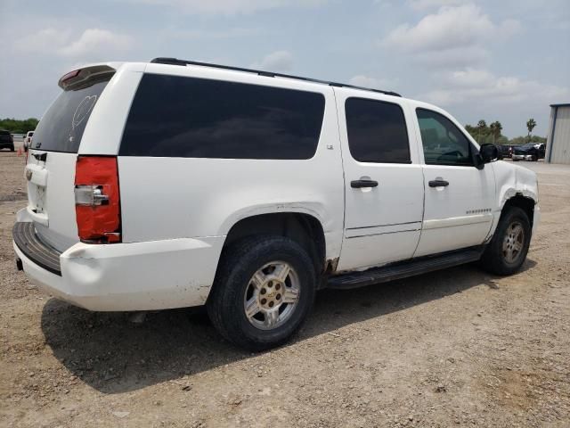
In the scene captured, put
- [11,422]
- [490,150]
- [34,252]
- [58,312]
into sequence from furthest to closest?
[490,150] → [58,312] → [34,252] → [11,422]

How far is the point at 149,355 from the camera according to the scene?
10.7 ft

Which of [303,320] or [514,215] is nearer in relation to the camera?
[303,320]

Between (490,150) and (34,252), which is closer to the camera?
(34,252)

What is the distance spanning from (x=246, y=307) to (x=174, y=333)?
76 centimetres

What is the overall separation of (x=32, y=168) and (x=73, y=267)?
46.8 inches

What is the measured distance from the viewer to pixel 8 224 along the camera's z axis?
23.0 ft

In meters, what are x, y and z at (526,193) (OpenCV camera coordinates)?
(2.88, -0.24, 5.43)

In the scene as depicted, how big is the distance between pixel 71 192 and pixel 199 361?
4.69 ft

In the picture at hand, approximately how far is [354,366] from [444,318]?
1323 millimetres

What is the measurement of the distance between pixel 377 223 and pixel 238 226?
4.17ft

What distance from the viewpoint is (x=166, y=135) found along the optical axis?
283cm

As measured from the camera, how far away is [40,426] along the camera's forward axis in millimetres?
2451

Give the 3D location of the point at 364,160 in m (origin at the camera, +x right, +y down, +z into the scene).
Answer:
(0.67, -0.44, 3.82)

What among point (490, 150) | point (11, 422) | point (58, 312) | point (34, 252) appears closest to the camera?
point (11, 422)

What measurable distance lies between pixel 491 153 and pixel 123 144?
380 cm

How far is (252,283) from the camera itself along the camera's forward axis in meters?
3.28

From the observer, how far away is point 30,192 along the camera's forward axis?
11.5ft

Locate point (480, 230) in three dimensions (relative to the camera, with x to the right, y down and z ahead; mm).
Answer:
(2126, 179, 4957)

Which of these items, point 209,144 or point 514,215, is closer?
point 209,144

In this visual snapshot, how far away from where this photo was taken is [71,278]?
2.67m

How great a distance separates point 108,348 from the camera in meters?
3.32

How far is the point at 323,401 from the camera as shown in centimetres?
274
